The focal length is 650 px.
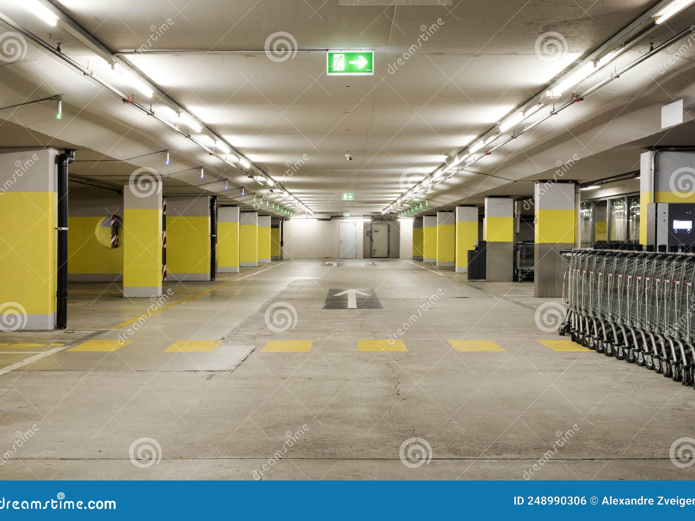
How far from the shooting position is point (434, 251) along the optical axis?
47.0 metres

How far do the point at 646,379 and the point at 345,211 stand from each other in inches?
1631

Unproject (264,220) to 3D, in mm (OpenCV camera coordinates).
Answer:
(-5710, -2716, 44854)

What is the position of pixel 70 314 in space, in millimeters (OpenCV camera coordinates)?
(-6102, 1179, 14401)

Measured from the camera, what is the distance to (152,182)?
60.4 ft

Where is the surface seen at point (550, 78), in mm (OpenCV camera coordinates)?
(3163, -2833, 10182)

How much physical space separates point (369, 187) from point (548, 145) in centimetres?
1404

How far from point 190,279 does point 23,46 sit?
59.6ft

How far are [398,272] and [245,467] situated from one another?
28.1 m

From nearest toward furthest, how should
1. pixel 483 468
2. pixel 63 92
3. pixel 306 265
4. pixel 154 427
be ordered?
pixel 483 468 → pixel 154 427 → pixel 63 92 → pixel 306 265

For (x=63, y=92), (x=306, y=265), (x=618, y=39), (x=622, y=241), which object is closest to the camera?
(x=618, y=39)

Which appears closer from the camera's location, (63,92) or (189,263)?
(63,92)

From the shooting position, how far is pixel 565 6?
6.84 metres

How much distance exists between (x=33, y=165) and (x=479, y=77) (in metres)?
7.96

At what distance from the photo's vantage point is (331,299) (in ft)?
59.0

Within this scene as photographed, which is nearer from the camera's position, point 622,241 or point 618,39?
point 618,39

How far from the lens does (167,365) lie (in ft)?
28.1

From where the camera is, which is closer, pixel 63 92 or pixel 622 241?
pixel 63 92

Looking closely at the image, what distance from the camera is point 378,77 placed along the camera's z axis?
9937mm

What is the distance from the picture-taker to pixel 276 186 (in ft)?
88.5

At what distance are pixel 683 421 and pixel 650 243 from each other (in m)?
6.05

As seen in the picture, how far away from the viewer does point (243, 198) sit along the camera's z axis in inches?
1132

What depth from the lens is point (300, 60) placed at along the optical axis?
8.91 m
